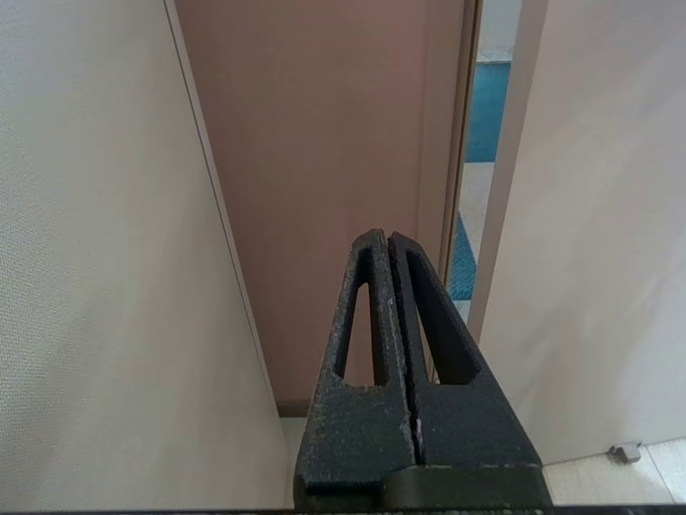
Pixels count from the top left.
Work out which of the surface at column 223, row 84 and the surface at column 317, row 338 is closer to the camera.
The surface at column 223, row 84 is in front.
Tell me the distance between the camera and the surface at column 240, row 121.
58.1cm, roughly.
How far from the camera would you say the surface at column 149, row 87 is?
41.1cm from the camera.
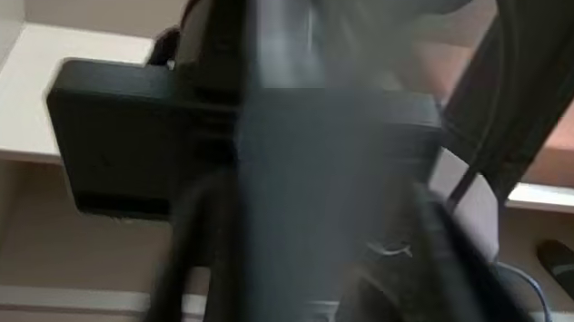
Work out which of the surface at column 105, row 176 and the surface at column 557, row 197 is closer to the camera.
The surface at column 105, row 176 is in front.
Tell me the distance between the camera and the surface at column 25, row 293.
110.7cm, roughly.
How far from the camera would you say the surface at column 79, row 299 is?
113.9cm from the camera.
